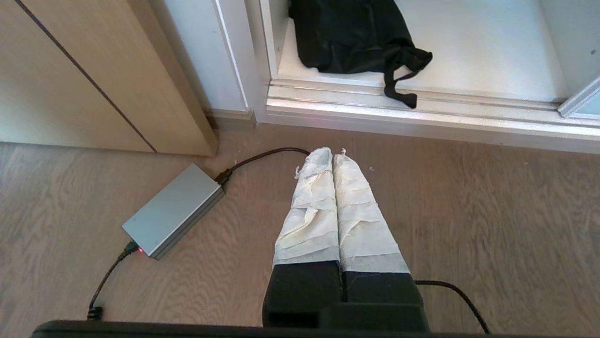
Q1. Looking at this photo, would you say the surface at (174, 257) is nearer to the camera than the surface at (303, 81)?
A. Yes
B. No
A1. A

Q2. What is the direct line distance between the surface at (554, 264) and the surface at (174, 257)?
A. 15 inches
B. 35 inches
C. 54 inches
D. 23 inches
A2. B

Q3. How far is the surface at (10, 63) located from the surface at (115, 308)?
A. 21 inches
B. 39 inches
A3. A

